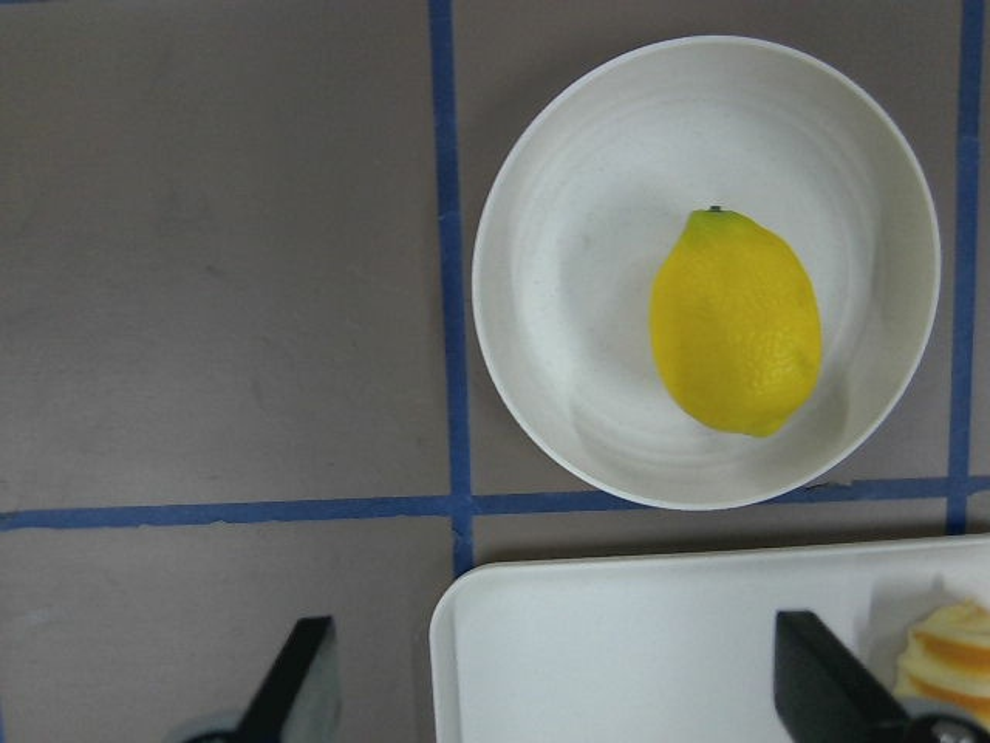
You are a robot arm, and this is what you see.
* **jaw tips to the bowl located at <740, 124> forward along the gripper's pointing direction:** 17.1 centimeters
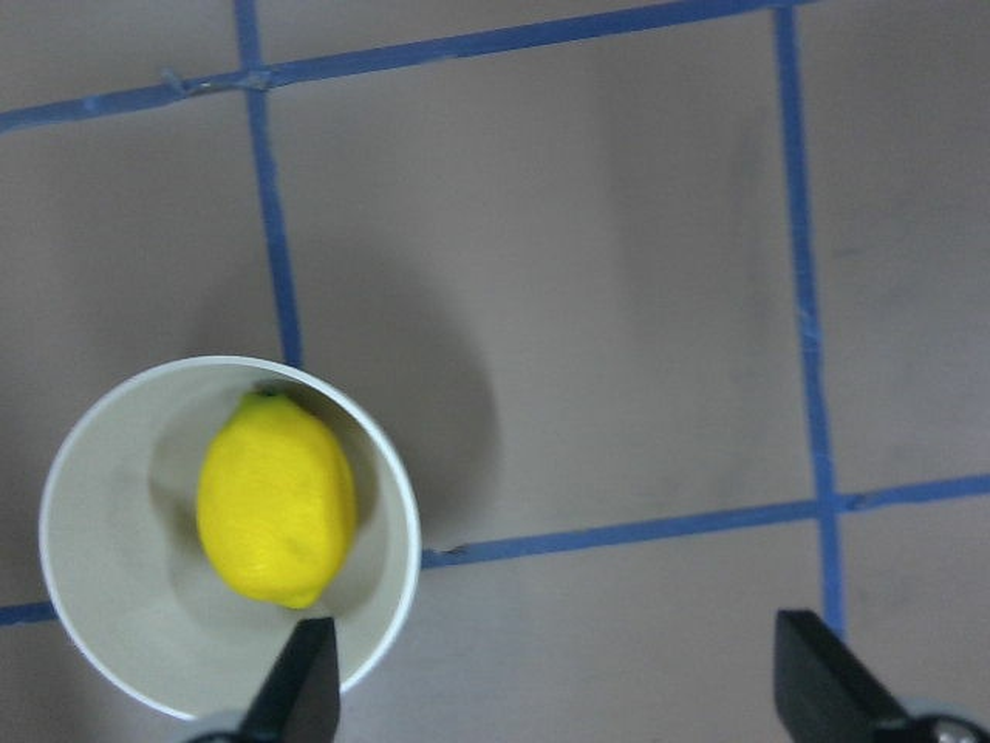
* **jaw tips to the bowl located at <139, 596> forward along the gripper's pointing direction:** 15.0 centimeters
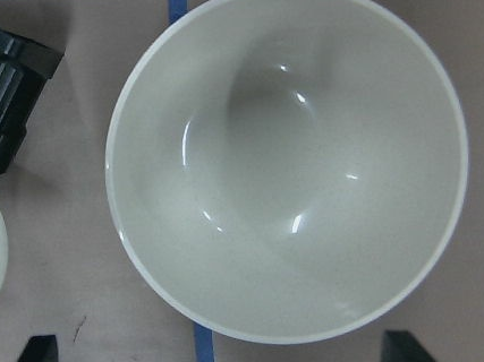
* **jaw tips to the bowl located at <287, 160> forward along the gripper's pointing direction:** 13.4 centimeters
